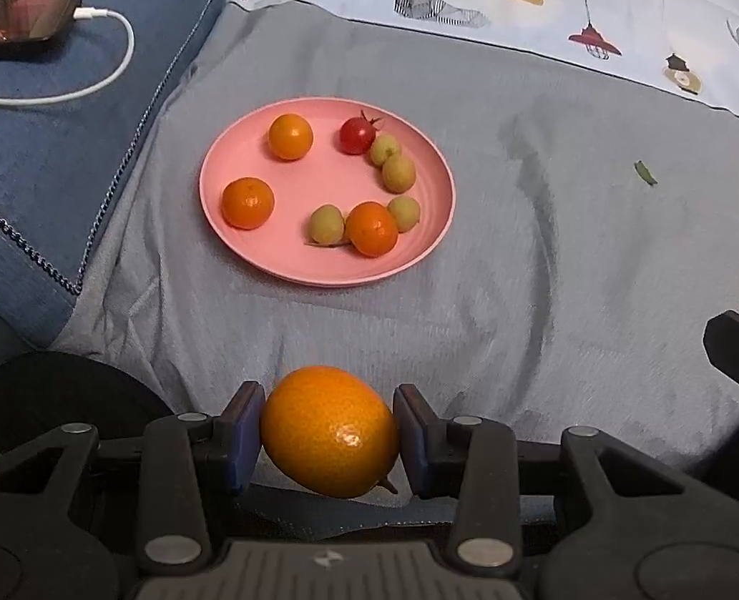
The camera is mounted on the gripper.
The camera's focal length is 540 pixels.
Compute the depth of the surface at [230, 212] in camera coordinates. Its depth is about 14.9 inches.
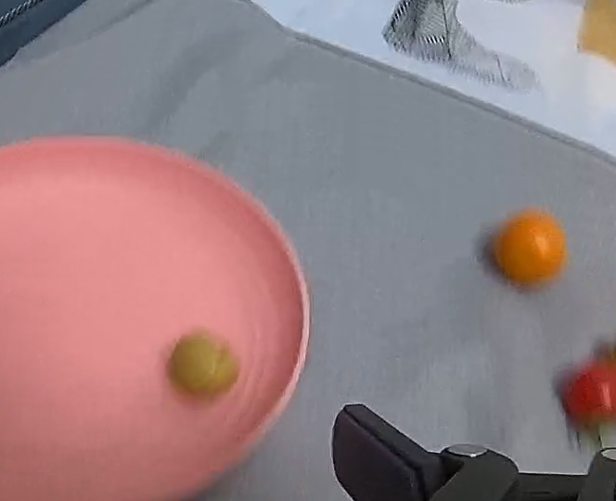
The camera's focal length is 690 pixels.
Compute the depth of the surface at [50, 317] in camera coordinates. Its depth is about 11.3 inches.
